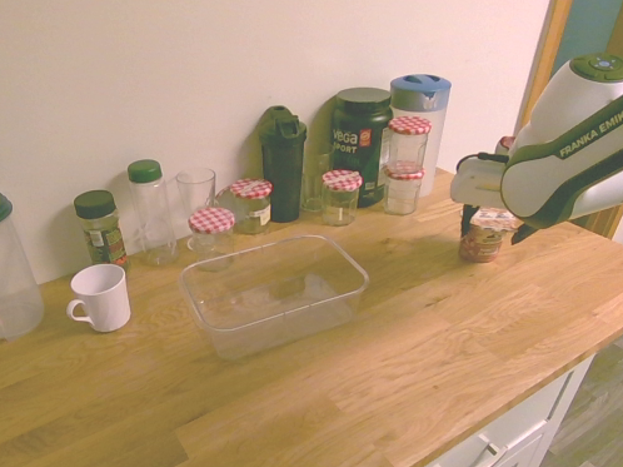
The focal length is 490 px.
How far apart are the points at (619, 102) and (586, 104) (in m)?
0.138
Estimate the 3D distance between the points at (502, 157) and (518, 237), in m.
0.193
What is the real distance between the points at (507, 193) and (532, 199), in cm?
3.5
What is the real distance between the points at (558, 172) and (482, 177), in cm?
21.1
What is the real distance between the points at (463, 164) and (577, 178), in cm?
24.1
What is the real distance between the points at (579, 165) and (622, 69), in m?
0.155
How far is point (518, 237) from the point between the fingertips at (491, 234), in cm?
4.3
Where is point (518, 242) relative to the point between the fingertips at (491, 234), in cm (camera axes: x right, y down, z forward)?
4.0, 1.5, -1.6
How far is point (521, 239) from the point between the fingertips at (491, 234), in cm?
4.8
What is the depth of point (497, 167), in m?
0.721
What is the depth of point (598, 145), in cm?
47.4
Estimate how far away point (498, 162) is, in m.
0.712
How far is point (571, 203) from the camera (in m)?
0.541
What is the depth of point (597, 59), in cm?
56.7
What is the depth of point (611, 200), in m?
0.560
